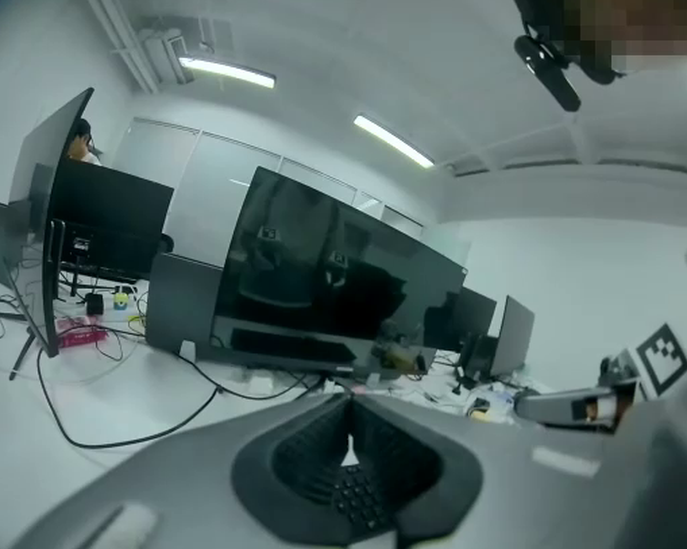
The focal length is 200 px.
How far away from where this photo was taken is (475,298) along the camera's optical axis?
1097 millimetres

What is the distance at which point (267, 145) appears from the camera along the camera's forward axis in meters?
2.716

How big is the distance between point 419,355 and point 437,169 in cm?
446.5

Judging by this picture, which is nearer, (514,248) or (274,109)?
(514,248)

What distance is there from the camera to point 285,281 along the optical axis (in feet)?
1.267

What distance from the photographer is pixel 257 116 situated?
2.604m

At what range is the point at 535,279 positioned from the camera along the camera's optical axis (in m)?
2.009

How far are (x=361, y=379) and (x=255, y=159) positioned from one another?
317.0cm

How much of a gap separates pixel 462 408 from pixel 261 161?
134.46 inches

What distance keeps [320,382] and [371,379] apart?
19.7 centimetres

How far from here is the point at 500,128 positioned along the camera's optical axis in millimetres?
2124

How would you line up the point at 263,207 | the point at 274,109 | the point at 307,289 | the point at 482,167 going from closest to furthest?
the point at 263,207, the point at 307,289, the point at 274,109, the point at 482,167

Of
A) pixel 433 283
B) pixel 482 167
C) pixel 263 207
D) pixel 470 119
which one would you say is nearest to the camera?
pixel 263 207

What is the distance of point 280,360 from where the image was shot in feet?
1.329

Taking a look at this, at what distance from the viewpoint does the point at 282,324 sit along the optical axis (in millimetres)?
395

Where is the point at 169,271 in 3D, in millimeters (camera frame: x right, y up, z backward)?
(-410, 14, -397)

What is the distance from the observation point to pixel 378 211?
3438 mm

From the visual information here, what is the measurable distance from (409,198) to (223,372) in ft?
12.936

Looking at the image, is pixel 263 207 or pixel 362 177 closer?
pixel 263 207

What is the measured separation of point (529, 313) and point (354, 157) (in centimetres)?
328.0

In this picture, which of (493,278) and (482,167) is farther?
(482,167)

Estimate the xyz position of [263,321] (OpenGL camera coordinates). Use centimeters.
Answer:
(-15.8, -9.2, -38.0)

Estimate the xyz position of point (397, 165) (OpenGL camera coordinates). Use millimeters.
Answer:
(983, 2040, -3495)
